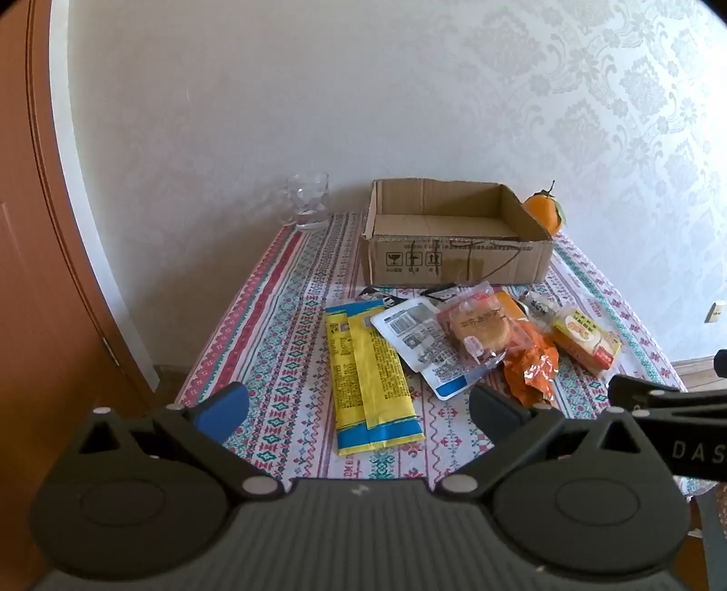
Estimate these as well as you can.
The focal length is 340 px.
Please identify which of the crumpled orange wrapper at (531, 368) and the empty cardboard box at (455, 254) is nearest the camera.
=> Checking the crumpled orange wrapper at (531, 368) against the empty cardboard box at (455, 254), the one with less depth is the crumpled orange wrapper.
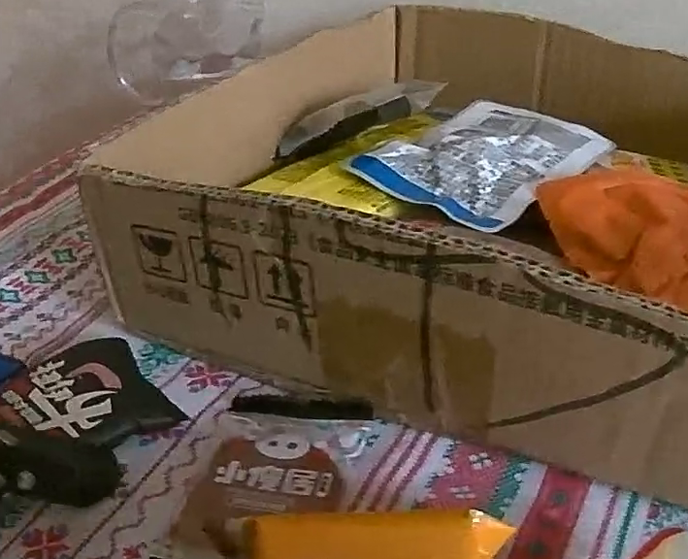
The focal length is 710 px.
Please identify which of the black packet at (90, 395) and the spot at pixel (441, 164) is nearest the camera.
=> Checking the black packet at (90, 395) against the spot at pixel (441, 164), the one with less depth is the black packet at (90, 395).
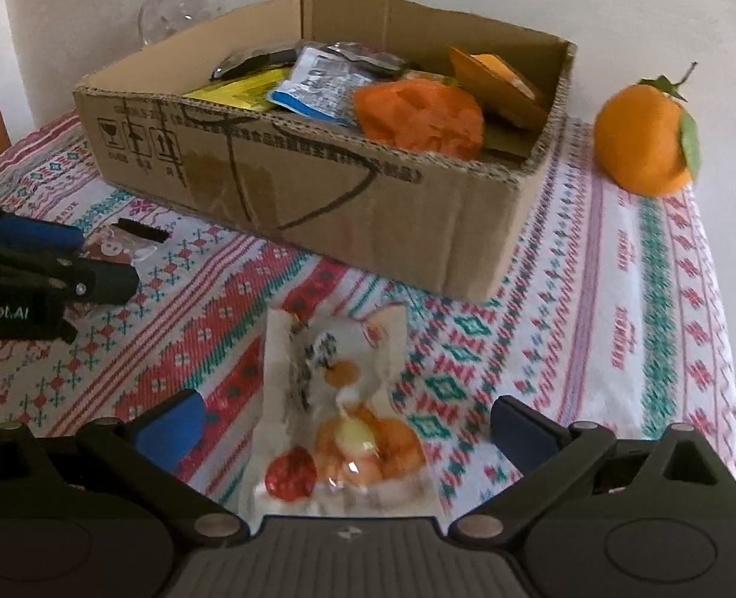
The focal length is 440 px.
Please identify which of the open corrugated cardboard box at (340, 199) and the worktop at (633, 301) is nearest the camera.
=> Checking the open corrugated cardboard box at (340, 199) against the worktop at (633, 301), the one with less depth is the open corrugated cardboard box.
